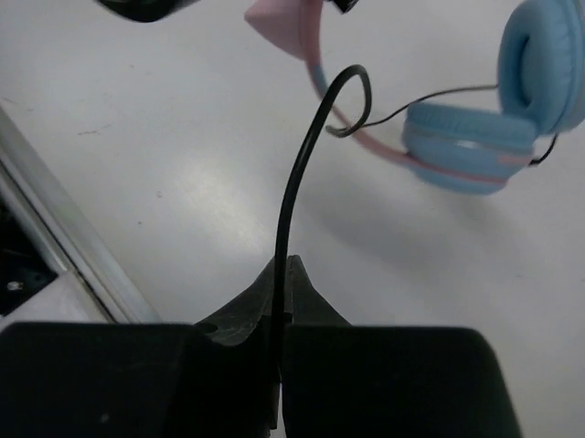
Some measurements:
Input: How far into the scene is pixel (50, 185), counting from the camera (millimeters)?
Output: It's about 434mm away.
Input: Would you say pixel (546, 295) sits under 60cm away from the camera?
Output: Yep.
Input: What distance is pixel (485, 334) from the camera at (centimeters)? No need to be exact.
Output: 40cm from the camera.
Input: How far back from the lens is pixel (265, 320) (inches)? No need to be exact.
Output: 3in, roughly.
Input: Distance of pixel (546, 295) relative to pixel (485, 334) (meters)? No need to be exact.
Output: Somewhere around 0.09m.
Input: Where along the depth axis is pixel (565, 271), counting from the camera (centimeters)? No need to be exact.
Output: 42cm or so.
